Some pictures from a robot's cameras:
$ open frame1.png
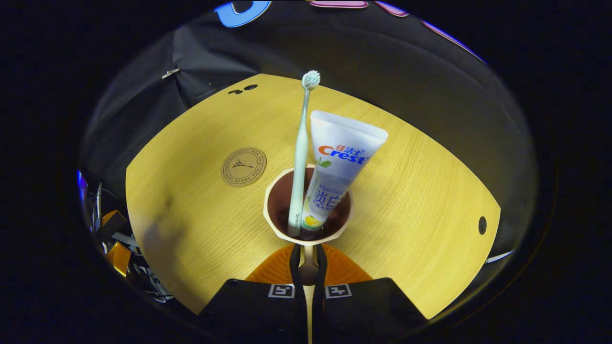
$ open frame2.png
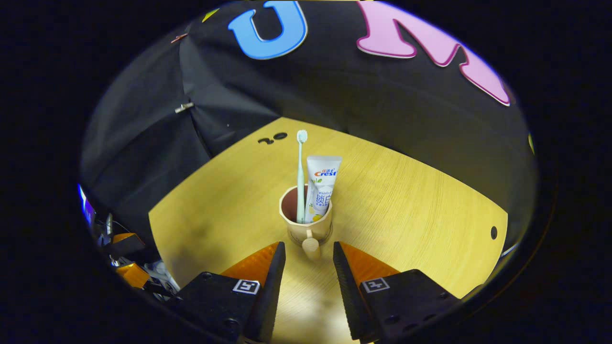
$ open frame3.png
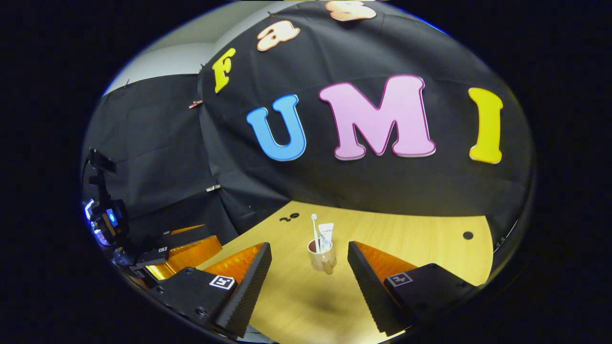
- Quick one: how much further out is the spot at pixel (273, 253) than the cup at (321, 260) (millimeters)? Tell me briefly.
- 148 mm, approximately.
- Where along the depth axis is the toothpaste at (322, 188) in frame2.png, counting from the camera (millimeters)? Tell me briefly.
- 178 mm.
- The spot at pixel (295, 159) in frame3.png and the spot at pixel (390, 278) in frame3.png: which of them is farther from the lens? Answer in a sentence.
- It would be the spot at pixel (295, 159) in frame3.png.
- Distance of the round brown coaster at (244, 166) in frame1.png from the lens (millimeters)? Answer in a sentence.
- The camera is 253 mm from the round brown coaster at (244, 166) in frame1.png.
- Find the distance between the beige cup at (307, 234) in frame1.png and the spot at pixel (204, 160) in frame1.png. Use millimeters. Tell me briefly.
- Best guess: 273 mm.
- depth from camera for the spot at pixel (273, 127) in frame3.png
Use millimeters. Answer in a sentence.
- The spot at pixel (273, 127) in frame3.png sits about 669 mm away.
